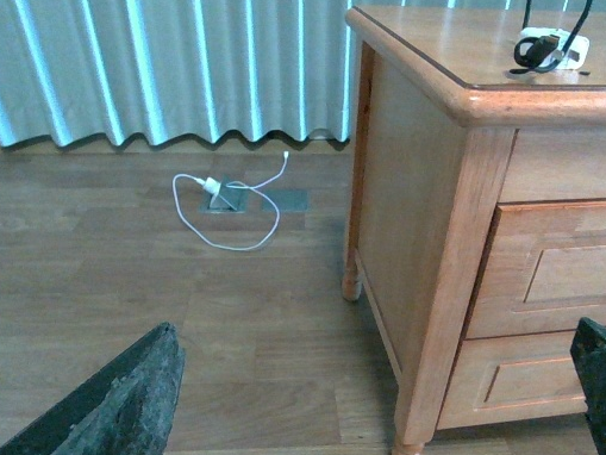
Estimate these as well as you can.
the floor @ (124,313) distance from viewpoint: 91.1 cm
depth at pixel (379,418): 70.0 cm
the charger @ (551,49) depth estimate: 33.8 cm
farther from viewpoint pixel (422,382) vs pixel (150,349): pixel (422,382)
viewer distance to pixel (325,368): 78.7 cm
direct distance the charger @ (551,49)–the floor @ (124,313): 82.6 cm
